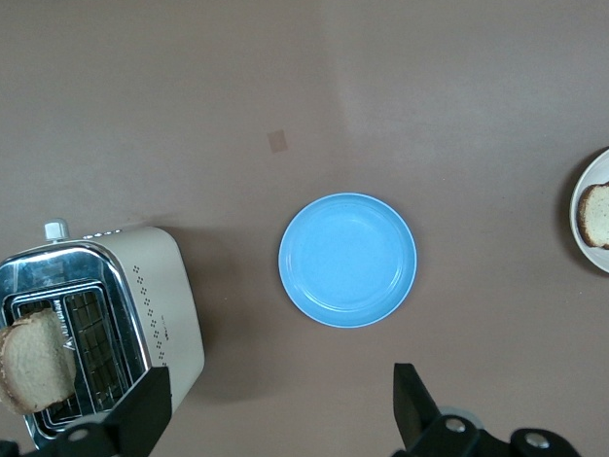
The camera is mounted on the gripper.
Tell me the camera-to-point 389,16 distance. Somewhere near 52.8 centimetres.
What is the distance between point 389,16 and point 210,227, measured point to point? Around 39.8 centimetres, point to point.
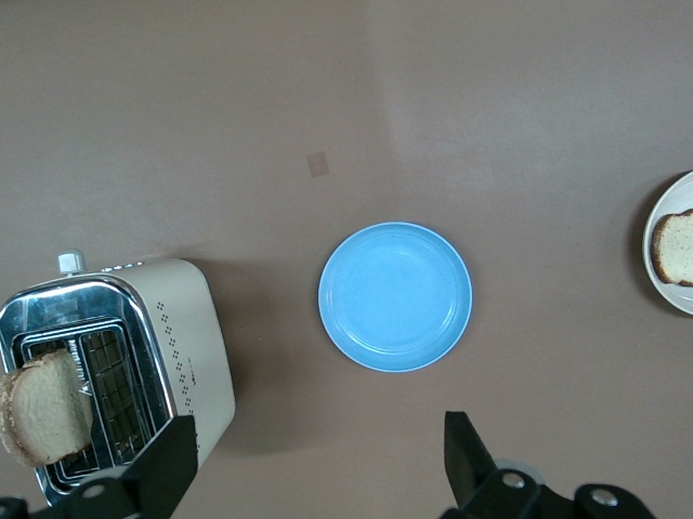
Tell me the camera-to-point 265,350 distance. Somewhere near 58.1 centimetres.
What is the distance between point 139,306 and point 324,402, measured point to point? Around 29.5 centimetres, point to point.
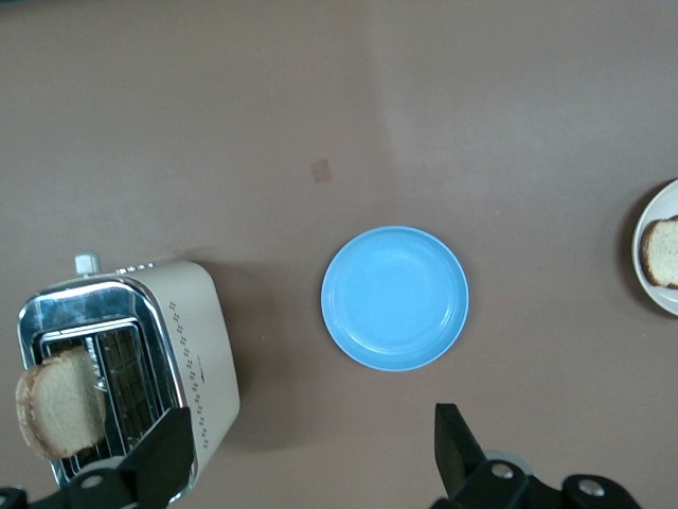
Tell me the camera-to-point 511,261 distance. Somewhere near 56.7 centimetres.
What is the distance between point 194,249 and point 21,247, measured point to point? Around 25.5 centimetres, point to point.
